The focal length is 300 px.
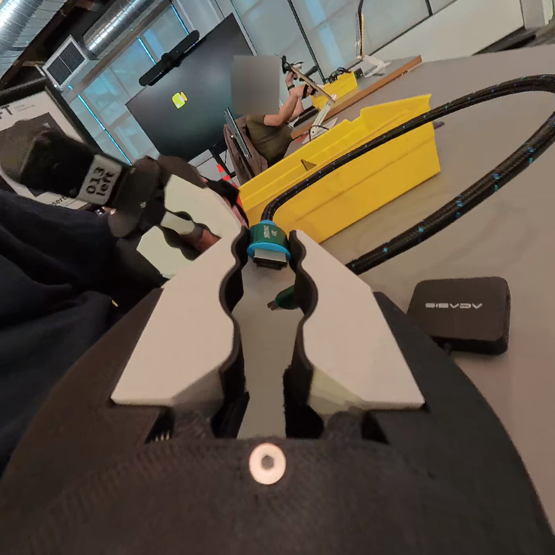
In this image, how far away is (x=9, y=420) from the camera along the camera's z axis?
25.4 cm

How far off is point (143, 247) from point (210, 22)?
16.999 feet

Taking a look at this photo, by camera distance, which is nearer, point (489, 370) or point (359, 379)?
point (359, 379)

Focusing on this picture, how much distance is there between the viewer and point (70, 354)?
1.025ft

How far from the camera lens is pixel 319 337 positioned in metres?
0.080

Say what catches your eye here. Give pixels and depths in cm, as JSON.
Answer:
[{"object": "grey table", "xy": [544, 251], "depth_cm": 23.2}]

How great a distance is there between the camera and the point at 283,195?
0.209 metres

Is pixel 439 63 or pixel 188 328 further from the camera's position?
pixel 439 63

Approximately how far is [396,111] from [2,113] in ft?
2.733

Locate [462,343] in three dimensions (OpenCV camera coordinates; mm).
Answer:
(119, 41, 199)

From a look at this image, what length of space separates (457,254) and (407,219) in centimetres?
10.2

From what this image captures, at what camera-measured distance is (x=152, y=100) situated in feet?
11.385

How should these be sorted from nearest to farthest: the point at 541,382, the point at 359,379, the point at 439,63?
the point at 359,379 → the point at 541,382 → the point at 439,63

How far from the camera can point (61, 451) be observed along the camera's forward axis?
0.055 m

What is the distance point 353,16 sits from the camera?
3900 mm

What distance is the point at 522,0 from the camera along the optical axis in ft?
11.752

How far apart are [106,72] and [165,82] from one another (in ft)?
6.729

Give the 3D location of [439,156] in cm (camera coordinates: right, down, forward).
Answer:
(25.4, -19.2, 46.1)
